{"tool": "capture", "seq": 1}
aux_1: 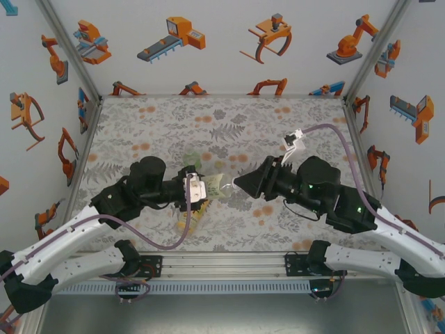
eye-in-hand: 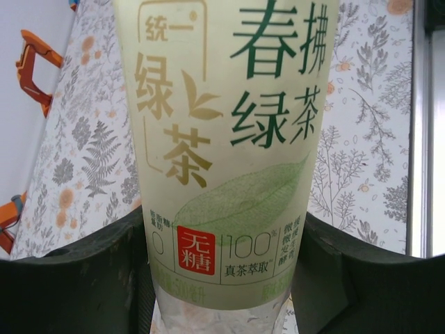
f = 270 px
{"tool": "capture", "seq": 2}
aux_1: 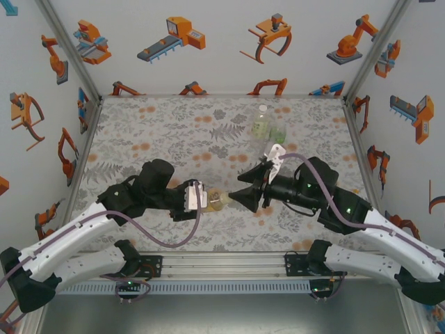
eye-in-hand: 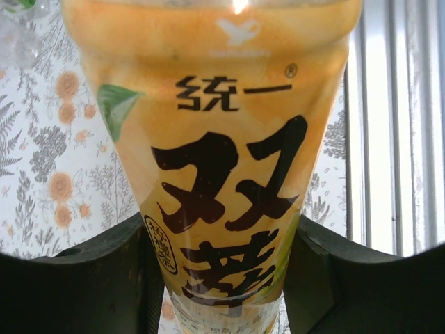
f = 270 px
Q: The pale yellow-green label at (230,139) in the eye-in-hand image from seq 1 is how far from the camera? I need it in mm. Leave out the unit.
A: 69
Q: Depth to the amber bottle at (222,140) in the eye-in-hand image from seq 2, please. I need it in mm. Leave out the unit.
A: 55
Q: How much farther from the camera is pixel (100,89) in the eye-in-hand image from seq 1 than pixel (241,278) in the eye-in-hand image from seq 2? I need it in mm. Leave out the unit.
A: 491
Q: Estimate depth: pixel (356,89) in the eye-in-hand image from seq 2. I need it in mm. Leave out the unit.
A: 298
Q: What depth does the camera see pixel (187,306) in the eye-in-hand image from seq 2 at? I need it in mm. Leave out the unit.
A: 98
